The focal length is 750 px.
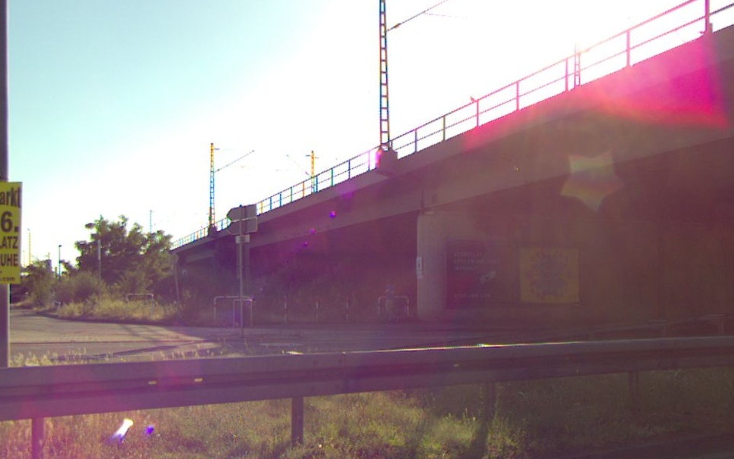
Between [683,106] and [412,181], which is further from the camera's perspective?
[412,181]

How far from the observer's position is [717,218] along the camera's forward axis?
43.8 m

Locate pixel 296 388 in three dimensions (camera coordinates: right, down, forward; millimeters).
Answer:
(-518, 1109, 5320)

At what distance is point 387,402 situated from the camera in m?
7.66

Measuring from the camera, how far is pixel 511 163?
28.2 meters

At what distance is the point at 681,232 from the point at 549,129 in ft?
59.8

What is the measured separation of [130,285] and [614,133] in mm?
22840

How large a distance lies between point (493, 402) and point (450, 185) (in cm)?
2489

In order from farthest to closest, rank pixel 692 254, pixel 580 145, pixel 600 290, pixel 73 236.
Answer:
pixel 73 236, pixel 692 254, pixel 600 290, pixel 580 145

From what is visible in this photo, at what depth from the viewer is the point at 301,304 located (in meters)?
32.5

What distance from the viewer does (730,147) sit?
2173cm

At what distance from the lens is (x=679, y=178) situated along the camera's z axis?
92.0 feet

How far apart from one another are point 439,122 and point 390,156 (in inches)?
160

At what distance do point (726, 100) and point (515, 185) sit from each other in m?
10.2

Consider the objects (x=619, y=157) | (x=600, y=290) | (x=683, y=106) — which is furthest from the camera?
(x=600, y=290)

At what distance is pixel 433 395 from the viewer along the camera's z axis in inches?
327

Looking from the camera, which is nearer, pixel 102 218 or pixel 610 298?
pixel 610 298

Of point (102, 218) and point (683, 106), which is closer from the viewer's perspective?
point (683, 106)

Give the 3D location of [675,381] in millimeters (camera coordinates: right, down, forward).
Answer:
(3510, 1691, 9015)

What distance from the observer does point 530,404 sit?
757 cm

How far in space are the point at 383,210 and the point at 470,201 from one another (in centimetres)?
546

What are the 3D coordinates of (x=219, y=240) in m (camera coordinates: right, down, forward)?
(-14.41, 1.02, 71.26)

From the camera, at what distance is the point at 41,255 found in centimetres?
5739
